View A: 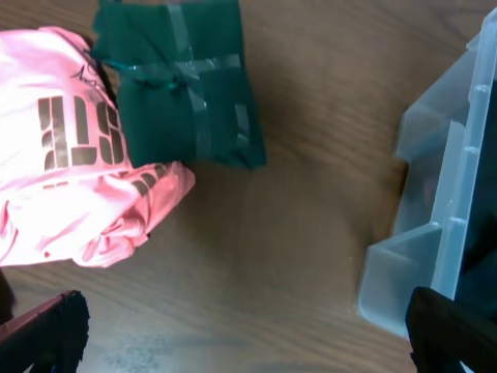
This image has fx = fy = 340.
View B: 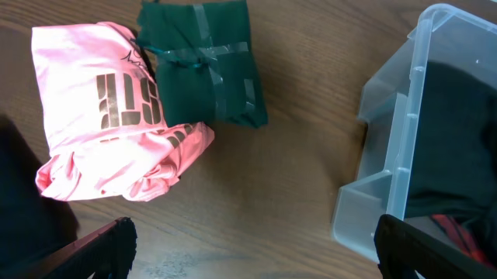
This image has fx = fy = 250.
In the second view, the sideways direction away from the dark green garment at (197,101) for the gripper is right.
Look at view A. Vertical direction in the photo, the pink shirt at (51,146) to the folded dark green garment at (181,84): up.
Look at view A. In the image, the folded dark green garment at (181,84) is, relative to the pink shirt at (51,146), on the right.
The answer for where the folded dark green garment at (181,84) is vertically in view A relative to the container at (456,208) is up.
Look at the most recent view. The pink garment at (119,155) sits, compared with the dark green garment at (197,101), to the left in the photo.
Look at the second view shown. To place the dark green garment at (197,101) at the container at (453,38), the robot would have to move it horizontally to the right in the image.
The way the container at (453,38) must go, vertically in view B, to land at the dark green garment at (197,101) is down.
